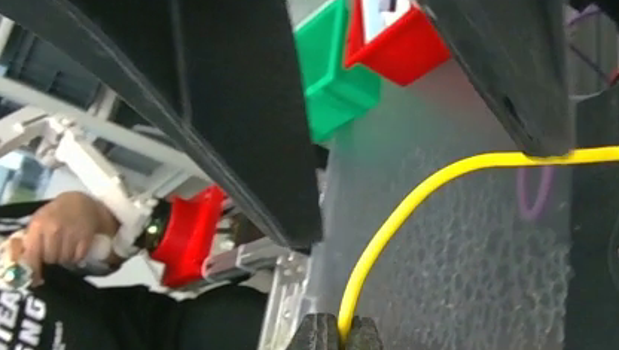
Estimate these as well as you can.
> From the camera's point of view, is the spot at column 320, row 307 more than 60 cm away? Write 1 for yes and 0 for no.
1
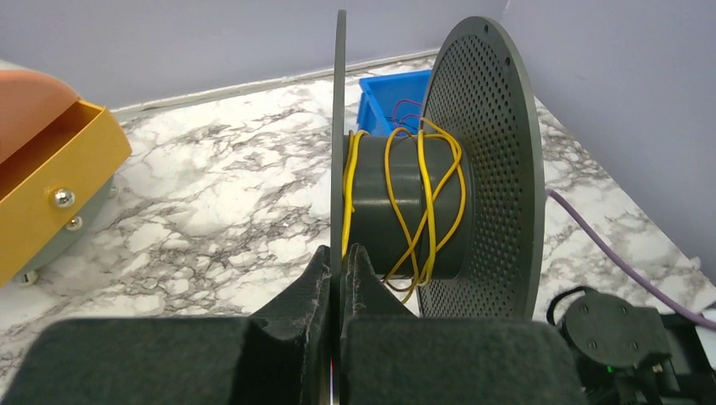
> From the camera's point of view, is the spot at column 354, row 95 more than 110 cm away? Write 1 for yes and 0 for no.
0
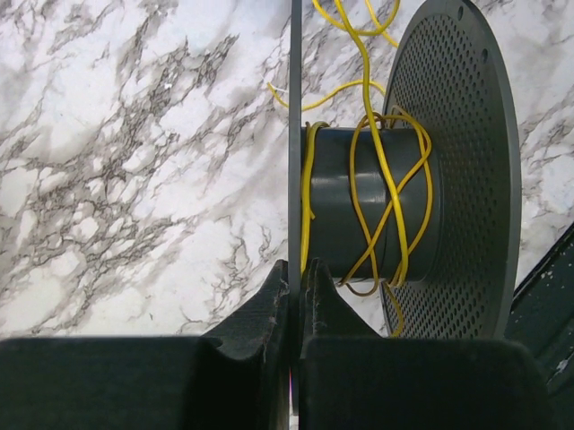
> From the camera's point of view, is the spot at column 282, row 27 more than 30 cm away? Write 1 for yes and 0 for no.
1
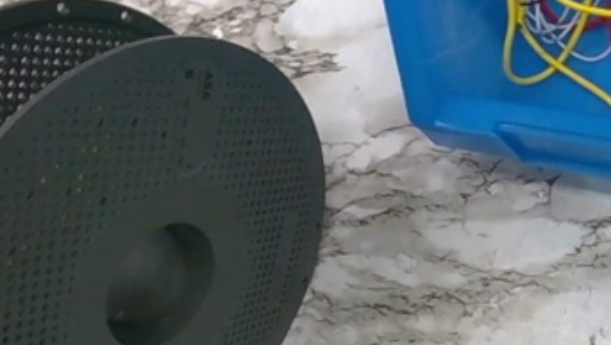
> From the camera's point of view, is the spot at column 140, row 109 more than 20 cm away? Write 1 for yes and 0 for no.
1
